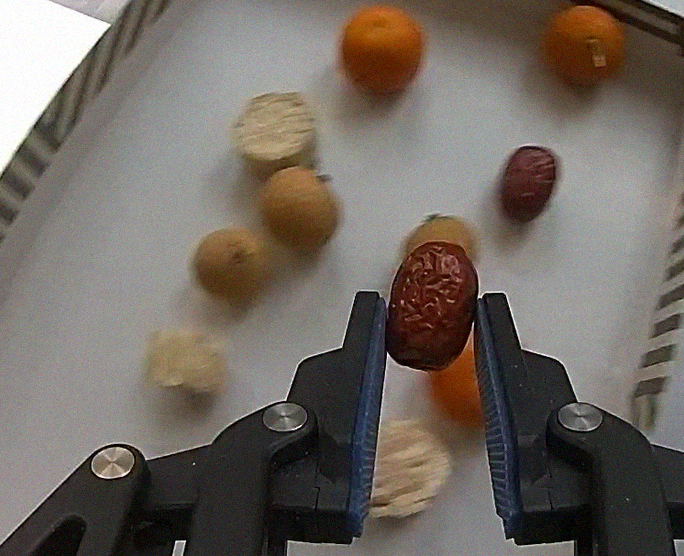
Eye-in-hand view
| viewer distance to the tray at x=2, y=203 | 18.0 centimeters. |
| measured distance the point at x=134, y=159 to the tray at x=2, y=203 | 5.8 centimeters. |
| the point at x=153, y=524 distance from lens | 7.6 centimeters. |
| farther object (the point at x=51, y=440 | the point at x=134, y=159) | The point at x=134, y=159. |
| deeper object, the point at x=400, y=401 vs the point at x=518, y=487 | The point at x=400, y=401. |
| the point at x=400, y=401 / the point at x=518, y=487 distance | 10.9 centimeters. |
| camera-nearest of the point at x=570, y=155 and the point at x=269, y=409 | The point at x=269, y=409. |
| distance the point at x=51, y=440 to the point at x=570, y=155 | 22.5 centimeters. |
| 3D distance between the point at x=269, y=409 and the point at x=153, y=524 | 2.6 centimeters. |
